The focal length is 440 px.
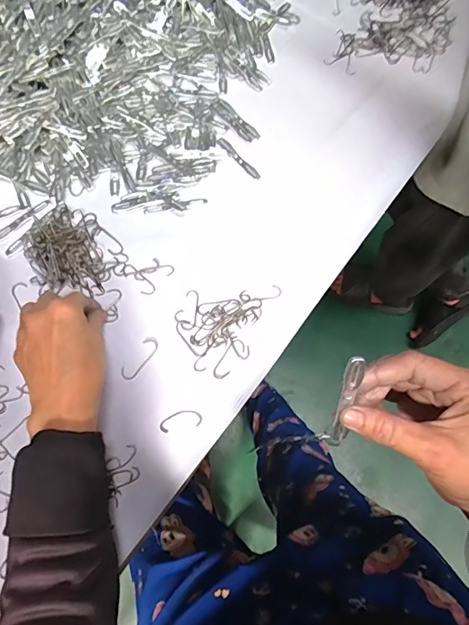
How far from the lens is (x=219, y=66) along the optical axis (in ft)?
1.775

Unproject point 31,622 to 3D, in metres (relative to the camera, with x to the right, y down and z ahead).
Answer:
(-0.122, 0.187, 0.265)

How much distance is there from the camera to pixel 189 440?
0.408m

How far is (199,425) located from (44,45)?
1.447 ft

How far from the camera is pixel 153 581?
19.45 inches

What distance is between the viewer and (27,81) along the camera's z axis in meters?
0.487

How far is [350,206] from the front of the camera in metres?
0.493

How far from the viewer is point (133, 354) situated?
0.430m

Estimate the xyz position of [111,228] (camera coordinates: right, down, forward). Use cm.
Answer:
(-13.1, -8.9, 47.0)

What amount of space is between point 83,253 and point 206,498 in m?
0.764

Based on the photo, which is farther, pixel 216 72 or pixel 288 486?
pixel 288 486

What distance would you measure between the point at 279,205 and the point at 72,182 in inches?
9.06

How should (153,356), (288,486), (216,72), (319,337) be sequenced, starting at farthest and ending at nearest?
1. (319,337)
2. (288,486)
3. (216,72)
4. (153,356)

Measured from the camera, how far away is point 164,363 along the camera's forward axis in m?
0.431

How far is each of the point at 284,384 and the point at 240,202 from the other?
77.6 centimetres

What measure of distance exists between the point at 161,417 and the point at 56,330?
0.130 meters

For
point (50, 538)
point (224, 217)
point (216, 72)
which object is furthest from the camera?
point (216, 72)

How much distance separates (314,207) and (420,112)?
0.616 feet

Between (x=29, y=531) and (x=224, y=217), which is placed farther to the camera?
(x=224, y=217)

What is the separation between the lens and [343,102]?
21.45 inches

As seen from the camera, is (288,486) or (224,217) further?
(288,486)

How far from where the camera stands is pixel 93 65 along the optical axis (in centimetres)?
50.9

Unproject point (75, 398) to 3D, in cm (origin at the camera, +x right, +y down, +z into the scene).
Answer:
(-11.8, 6.4, 32.8)
